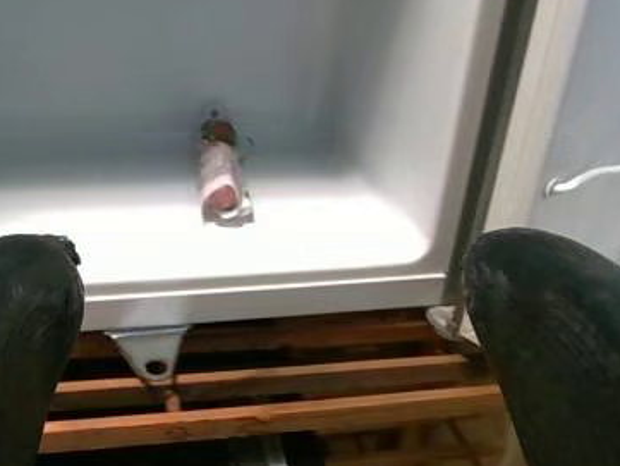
(1) Next: point 543,312 or point 189,391, which is closer to the camera? Use a full sentence.
Solution: Of point 543,312 and point 189,391, the camera is closer to point 543,312.
(2) Judging from the image, how far is point 127,403 from point 189,391? In cm, please. Use a full sentence.
Solution: Between point 127,403 and point 189,391, the distance is 3.5 cm.
(3) Okay, point 127,403 versus point 617,97: which one's closer to the camera? Use a full sentence.
Solution: Of point 127,403 and point 617,97, the shallower in depth is point 617,97.
(4) Tell me the distance from the camera to point 318,2. In cm, please. Use a full sentence.
Solution: From where the picture was taken, point 318,2 is about 52.7 cm away.
(5) Where along the depth axis is point 224,368, counting from the camera? In cm, please. Use a full sentence.
Solution: From the lens, point 224,368 is about 42.7 cm away.
